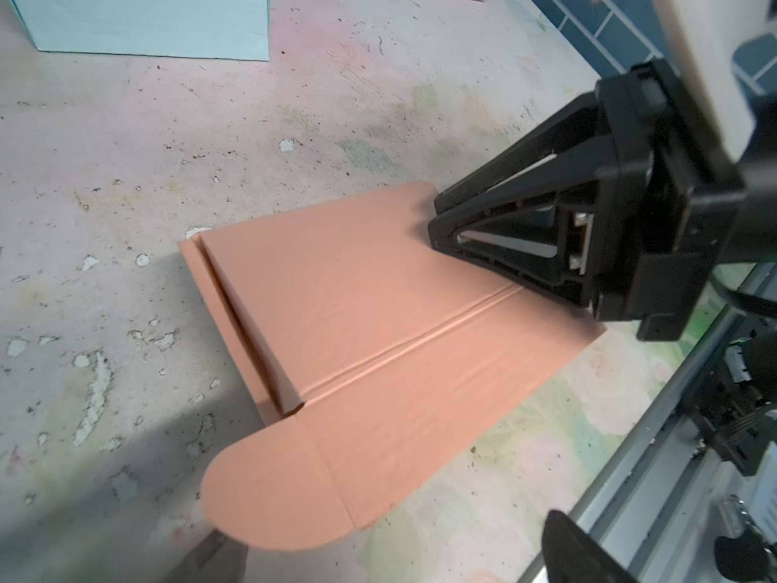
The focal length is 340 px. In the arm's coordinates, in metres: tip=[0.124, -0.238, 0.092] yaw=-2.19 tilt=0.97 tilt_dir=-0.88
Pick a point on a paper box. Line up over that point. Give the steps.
Paper box: pixel (389, 346)
Where the gripper would land: (381, 528)
Error right in the image ≈ 0.006 m
Error up in the image ≈ 0.058 m
Image right, in the arm's axes = (cos(yaw), sin(yaw)) = (cos(-2.19), sin(-2.19)) = (-0.580, -0.814)
Image up, in the arm's axes = (-sin(yaw), cos(yaw)) = (0.814, -0.580)
Move = error right · image right + error up · image up = 0.006 · (-0.580, -0.814) + 0.058 · (0.814, -0.580) = (0.044, -0.039) m
New position = tip + move = (0.124, -0.238) + (0.044, -0.039) = (0.168, -0.277) m
Distance to move = √(0.044² + (-0.039)²) = 0.059 m
Lined up before the move (within 0.02 m)? 0.059 ≥ 0.02, so no
